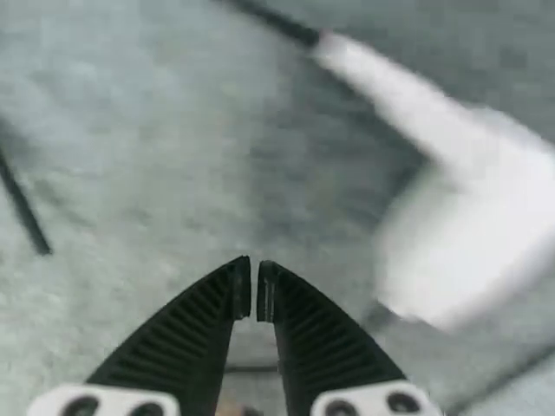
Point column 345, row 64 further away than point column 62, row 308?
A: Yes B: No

B

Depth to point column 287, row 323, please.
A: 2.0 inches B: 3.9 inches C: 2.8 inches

B

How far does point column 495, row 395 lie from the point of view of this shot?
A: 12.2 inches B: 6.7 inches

B

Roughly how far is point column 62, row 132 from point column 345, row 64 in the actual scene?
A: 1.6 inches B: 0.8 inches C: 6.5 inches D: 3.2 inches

D

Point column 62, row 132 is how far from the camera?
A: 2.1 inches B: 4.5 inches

B

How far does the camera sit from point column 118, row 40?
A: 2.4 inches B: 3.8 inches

B

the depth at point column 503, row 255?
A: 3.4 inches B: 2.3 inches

A

